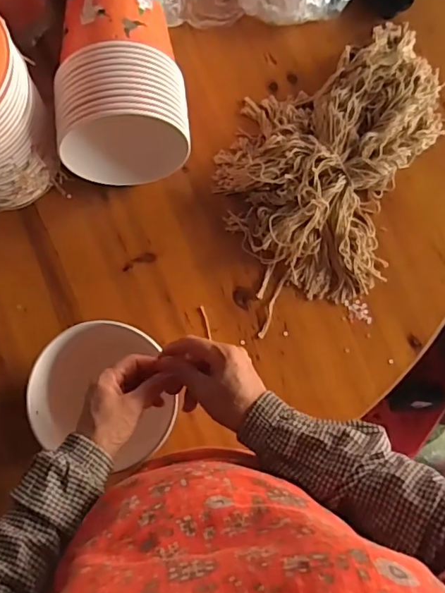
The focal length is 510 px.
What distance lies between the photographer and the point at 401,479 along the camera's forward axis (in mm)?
404

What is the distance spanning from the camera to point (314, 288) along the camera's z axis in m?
0.716

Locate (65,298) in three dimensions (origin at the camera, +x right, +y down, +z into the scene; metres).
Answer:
(-0.218, 0.004, 0.693)

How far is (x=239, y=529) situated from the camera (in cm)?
33.7

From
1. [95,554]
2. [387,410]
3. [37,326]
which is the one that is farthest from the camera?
[387,410]

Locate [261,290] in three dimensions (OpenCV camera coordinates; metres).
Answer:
(0.054, -0.008, 0.711)

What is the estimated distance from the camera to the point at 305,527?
0.998 feet

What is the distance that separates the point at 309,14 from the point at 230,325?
18.47 inches

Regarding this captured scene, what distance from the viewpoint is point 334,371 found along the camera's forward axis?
70.5 centimetres

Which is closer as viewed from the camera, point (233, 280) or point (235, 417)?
point (235, 417)

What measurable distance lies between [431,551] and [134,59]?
0.567 m

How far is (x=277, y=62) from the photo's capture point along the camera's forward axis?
2.548 ft

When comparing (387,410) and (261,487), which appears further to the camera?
(387,410)

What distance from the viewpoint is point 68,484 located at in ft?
1.386

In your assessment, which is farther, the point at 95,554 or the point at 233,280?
the point at 233,280

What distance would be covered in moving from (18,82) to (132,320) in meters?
0.319

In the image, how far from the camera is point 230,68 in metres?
0.771

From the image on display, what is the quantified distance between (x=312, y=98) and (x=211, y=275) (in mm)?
293

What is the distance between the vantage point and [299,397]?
69.7 cm

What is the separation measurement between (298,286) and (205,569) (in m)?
0.478

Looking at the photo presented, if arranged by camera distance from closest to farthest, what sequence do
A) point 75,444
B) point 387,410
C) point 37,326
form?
point 75,444 < point 37,326 < point 387,410

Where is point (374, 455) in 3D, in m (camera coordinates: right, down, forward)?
(0.125, 0.132, 0.421)

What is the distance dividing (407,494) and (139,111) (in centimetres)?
48.9
